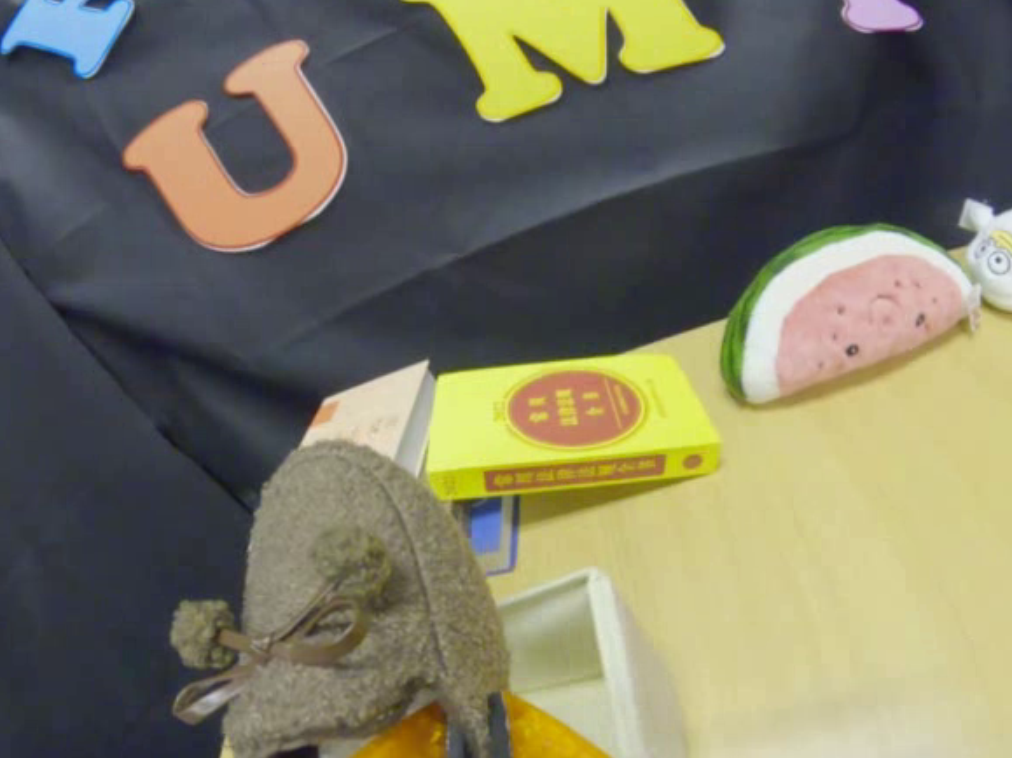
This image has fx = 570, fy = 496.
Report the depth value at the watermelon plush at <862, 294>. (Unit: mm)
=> 446
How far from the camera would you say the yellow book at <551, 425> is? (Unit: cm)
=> 52.9
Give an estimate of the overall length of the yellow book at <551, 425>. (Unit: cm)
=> 27.0
